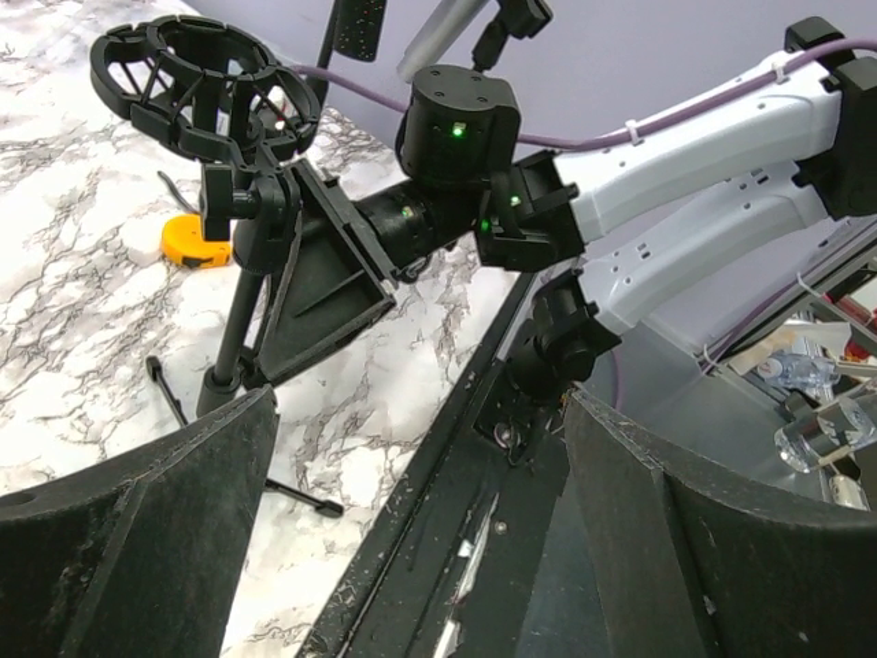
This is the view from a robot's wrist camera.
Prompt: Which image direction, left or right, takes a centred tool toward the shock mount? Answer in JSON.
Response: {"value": "left"}

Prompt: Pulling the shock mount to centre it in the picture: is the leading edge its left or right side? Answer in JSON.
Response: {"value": "right"}

